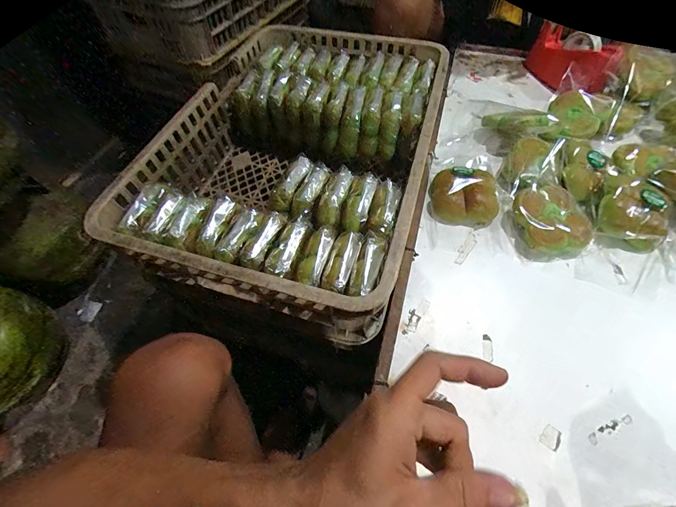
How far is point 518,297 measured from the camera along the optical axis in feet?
1.55

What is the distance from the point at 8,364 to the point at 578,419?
95.8 centimetres

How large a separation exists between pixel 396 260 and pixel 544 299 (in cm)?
26.5

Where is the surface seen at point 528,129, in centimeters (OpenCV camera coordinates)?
(37.0, -24.1, 61.2)

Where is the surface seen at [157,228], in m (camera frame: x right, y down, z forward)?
(-0.250, -0.034, 0.436)

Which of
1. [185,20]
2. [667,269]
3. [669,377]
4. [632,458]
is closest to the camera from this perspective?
[632,458]

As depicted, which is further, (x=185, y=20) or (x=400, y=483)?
(x=185, y=20)

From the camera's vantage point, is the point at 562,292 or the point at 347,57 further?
the point at 347,57

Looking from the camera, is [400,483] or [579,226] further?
[579,226]

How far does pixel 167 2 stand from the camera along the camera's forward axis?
62.6 cm

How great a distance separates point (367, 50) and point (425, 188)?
1.107 feet

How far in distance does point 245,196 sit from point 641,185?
2.213ft

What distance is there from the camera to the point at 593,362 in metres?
0.42

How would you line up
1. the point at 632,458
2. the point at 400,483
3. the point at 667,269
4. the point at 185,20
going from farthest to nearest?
the point at 185,20
the point at 667,269
the point at 632,458
the point at 400,483

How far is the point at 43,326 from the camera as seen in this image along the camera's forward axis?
2.111 ft

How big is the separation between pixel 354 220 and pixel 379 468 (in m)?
0.32

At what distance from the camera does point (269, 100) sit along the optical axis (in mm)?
609

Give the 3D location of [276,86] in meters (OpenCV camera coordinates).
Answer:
(-0.120, -0.326, 0.614)

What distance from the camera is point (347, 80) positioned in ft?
2.07

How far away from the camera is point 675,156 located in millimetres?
546

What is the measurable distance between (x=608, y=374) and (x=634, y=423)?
5.7cm

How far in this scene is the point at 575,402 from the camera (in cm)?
39.7

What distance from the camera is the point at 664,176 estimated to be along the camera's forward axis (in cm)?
52.8
